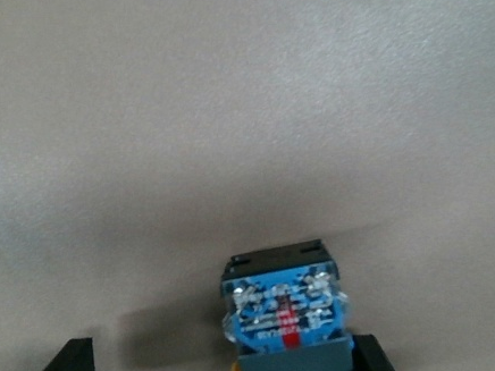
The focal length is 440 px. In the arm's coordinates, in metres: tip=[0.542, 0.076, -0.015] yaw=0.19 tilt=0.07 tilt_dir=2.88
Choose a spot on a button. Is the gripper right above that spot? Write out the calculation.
Button: pixel (284, 325)
Where the gripper would land: (223, 344)
Offset right in the picture ≈ 0.023 m
Offset up in the picture ≈ 0.022 m
Picture right, in the arm's axes = (cos(yaw), sin(yaw)) = (cos(0.19), sin(0.19)) = (0.982, 0.189)
Picture up, in the arm's axes = (-sin(yaw), cos(yaw)) = (-0.189, 0.982)
Move = offset right × picture right + offset up × picture up = 0.023 × (0.982, 0.189) + 0.022 × (-0.189, 0.982) = (0.018, 0.026) m
New position = tip + move = (0.542, 0.076) + (0.018, 0.026) = (0.560, 0.102) m
Distance to move = √(0.018² + 0.026²) = 0.032 m
Lined up (within 0.02 m)? 0.032 ≥ 0.02, so no
